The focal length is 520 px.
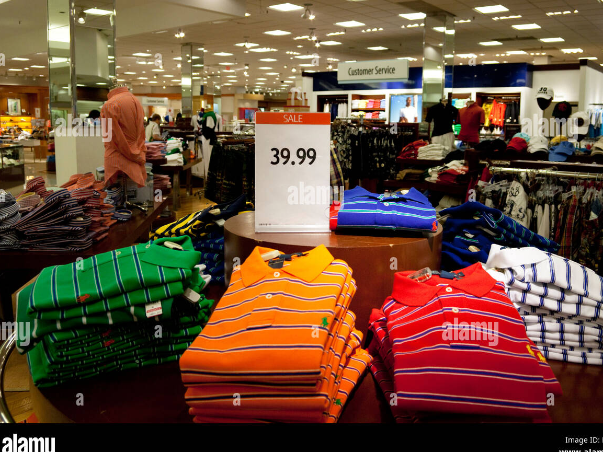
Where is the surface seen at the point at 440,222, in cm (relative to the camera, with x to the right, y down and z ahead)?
(57, -2, 210)

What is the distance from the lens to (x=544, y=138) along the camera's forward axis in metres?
6.02

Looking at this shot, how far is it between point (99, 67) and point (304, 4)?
508cm

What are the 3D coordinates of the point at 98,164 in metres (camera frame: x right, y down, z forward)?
(-2.37, -0.71, 6.06)

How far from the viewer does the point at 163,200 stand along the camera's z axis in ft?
15.4

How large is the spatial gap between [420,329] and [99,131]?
576 cm

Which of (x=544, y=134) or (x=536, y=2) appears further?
(x=544, y=134)

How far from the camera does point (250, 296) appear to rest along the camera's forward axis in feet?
3.91

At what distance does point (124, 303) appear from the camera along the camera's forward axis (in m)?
1.20

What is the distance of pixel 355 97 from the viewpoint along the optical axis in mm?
17580

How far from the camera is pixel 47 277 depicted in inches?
47.7

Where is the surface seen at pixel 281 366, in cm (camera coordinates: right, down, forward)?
(-4, 26, 94)

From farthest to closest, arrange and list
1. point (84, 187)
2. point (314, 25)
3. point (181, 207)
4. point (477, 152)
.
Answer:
point (314, 25)
point (181, 207)
point (477, 152)
point (84, 187)

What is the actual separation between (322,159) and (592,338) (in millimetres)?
1006

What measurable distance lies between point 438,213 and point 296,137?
0.80 metres

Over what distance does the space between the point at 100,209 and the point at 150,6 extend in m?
9.56

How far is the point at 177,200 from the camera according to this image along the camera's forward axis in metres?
8.79

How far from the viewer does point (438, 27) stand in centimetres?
1097

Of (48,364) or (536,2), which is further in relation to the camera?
(536,2)

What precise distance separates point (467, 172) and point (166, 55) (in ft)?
52.0

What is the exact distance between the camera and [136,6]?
37.8 ft
